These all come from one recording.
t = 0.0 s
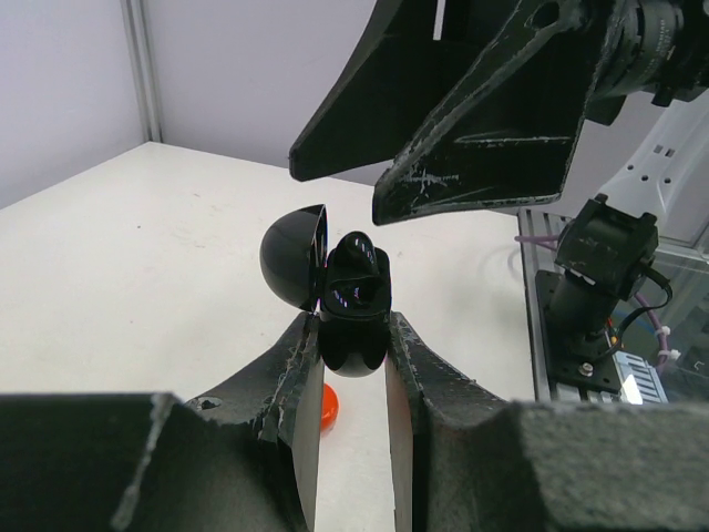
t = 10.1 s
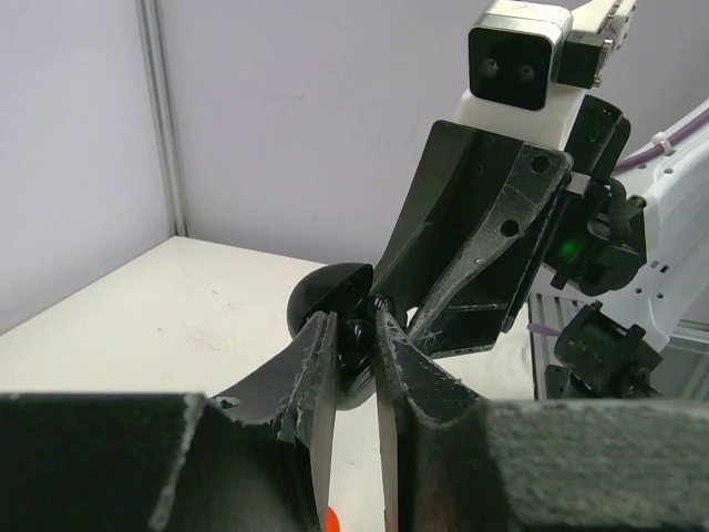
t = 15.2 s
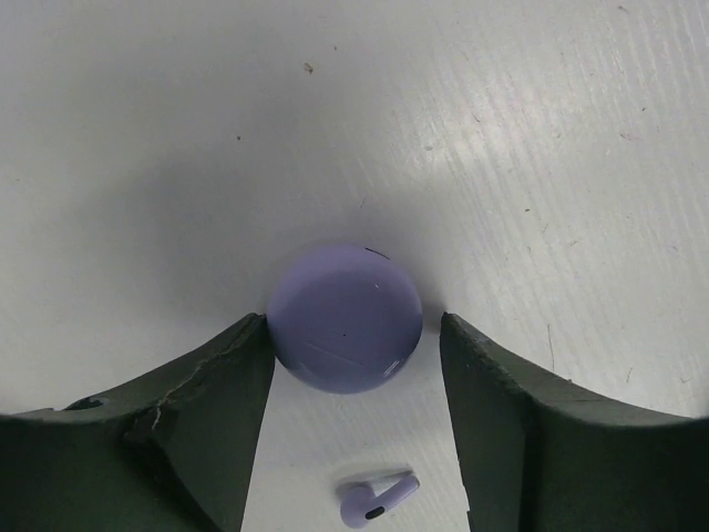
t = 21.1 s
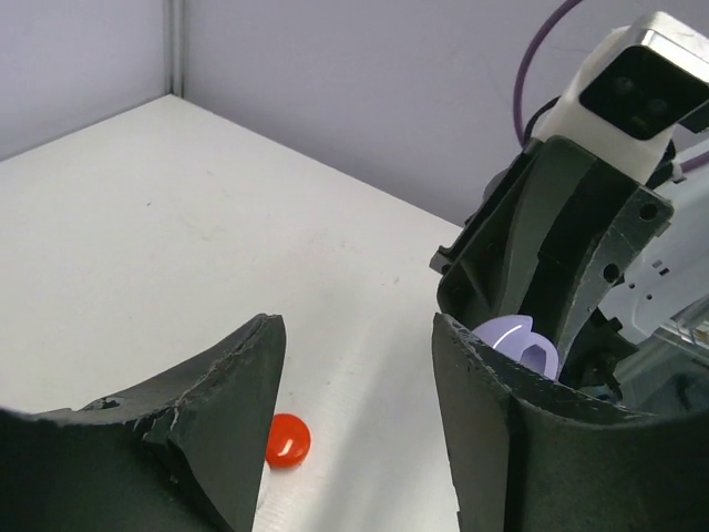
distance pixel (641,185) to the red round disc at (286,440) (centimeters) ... 33.3
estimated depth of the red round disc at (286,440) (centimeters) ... 38.9
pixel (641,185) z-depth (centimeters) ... 19.7
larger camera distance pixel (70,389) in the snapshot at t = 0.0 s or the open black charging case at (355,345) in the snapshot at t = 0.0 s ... pixel (70,389) in the snapshot at t = 0.0 s
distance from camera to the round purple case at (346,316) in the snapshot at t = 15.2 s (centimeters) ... 13.1
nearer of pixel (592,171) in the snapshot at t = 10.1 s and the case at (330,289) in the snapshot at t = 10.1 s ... case at (330,289) in the snapshot at t = 10.1 s
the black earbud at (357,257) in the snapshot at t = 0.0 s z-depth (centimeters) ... 12.5
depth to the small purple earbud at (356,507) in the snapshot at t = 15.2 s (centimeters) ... 16.4
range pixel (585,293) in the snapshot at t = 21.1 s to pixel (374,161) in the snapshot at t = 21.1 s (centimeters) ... 63.7
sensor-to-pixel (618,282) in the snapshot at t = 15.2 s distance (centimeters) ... 14.6
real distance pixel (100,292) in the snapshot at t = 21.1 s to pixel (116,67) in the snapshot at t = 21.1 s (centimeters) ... 43.3
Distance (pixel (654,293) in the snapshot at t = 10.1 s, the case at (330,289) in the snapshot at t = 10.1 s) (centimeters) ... 38.1
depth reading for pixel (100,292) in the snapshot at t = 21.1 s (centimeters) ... 46.7
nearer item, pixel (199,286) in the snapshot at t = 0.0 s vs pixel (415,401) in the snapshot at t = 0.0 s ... pixel (415,401) in the snapshot at t = 0.0 s
